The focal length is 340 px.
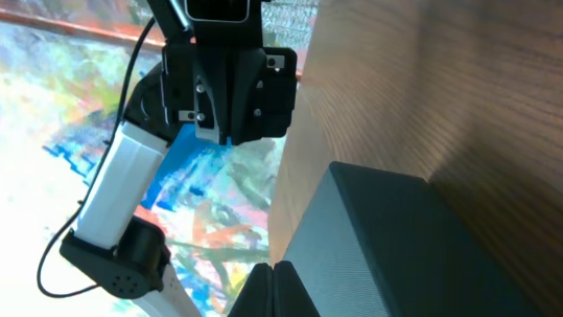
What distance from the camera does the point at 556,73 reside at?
7.06 inches

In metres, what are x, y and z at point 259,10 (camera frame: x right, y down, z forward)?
(-0.015, -0.100, 0.229)

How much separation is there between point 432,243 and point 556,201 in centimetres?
6.1

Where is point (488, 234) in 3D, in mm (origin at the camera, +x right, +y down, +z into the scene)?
(122, 45, 204)

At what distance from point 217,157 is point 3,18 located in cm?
77.5

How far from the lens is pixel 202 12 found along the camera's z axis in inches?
8.78

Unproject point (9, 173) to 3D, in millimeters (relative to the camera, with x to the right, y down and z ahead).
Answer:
(-977, 53, 1168)

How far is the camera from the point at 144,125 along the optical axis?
330 mm

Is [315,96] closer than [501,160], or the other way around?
[501,160]

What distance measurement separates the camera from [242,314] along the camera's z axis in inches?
2.49

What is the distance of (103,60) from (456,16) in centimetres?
107.3

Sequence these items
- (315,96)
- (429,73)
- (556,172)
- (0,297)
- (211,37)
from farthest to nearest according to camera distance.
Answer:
1. (0,297)
2. (315,96)
3. (429,73)
4. (211,37)
5. (556,172)

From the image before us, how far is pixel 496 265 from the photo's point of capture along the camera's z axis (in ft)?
0.626

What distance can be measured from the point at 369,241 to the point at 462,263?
52 millimetres

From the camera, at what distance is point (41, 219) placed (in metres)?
1.241

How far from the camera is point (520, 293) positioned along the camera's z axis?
174 mm

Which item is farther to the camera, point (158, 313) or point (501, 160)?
point (158, 313)

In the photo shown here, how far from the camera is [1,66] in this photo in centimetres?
104.2

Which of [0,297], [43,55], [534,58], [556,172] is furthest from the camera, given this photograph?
[0,297]

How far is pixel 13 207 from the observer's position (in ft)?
3.990

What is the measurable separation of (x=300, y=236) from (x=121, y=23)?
39.60 inches

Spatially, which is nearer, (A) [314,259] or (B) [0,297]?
(A) [314,259]

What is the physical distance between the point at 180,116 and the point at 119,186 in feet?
0.503
